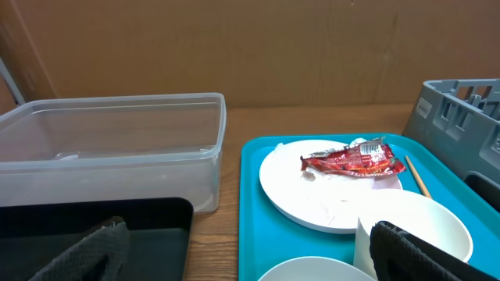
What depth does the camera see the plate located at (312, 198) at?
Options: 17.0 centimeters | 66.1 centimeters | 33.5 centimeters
33.5 centimeters
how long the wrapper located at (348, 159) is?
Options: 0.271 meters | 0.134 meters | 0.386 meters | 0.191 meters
0.134 meters
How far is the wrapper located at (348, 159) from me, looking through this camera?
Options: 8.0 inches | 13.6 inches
13.6 inches
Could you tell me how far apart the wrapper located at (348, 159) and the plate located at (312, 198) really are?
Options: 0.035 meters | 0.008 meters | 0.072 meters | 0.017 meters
0.072 meters
